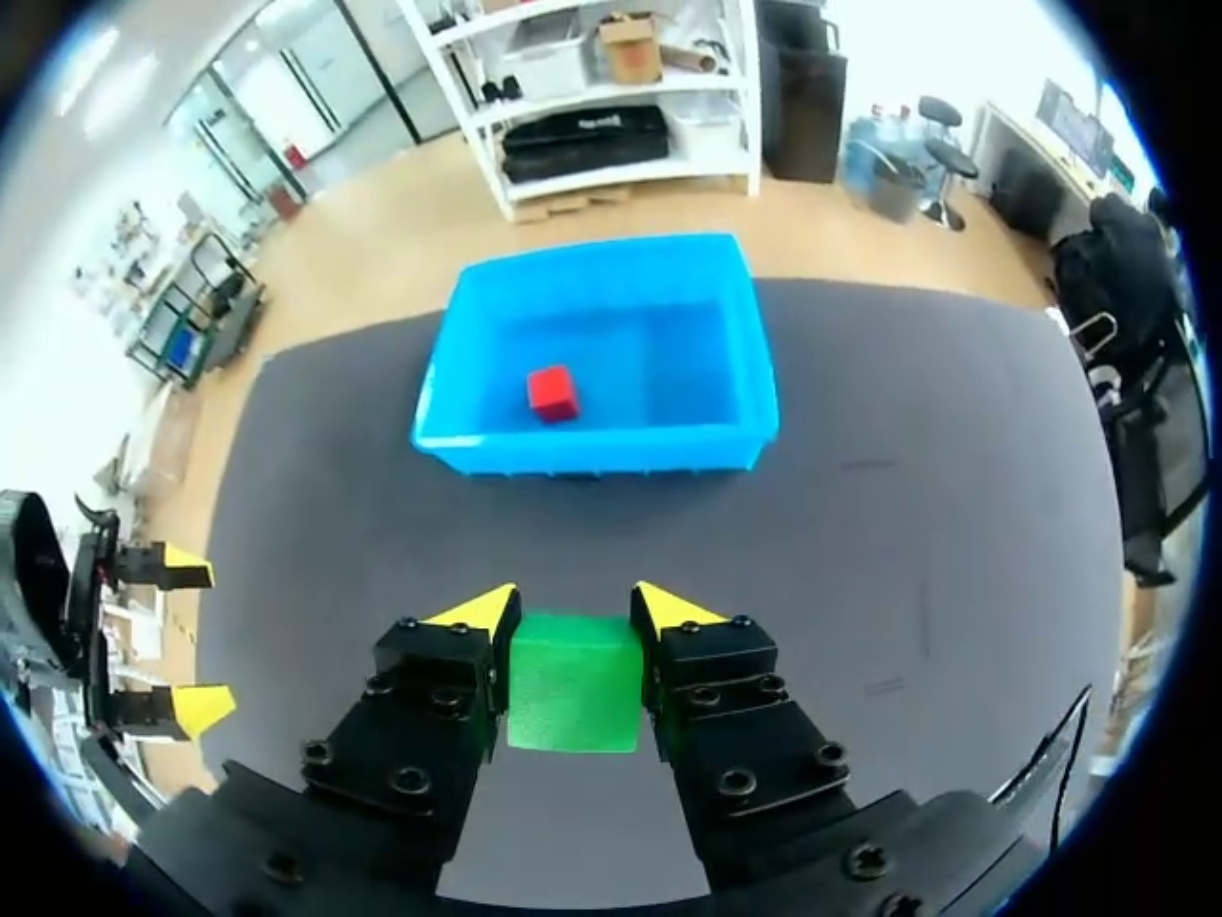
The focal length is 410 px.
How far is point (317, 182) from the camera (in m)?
2.52
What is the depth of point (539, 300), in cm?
33.2
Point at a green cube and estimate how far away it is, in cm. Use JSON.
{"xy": [573, 682], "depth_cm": 8.7}
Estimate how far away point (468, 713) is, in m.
0.06
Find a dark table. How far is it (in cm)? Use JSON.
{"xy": [917, 574], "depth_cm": 20.3}
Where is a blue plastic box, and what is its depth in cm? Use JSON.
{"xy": [592, 451], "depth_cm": 23.9}
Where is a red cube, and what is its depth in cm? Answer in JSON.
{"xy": [552, 392], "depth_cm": 28.6}
